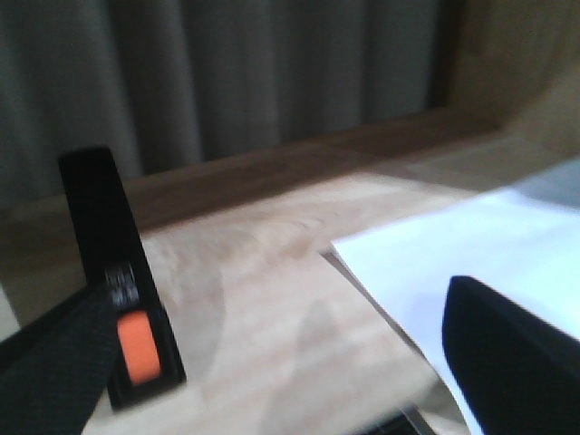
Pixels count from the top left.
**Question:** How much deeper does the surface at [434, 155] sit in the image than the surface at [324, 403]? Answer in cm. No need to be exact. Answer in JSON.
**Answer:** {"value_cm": 23}

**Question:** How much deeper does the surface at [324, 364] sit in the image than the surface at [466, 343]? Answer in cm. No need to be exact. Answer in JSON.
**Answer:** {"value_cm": 14}

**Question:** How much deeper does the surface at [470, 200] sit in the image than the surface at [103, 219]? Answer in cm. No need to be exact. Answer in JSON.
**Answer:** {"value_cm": 12}

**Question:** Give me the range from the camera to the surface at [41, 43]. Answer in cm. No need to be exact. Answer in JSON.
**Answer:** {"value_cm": 41}

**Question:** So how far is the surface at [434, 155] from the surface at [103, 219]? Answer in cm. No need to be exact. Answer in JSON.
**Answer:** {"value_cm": 33}

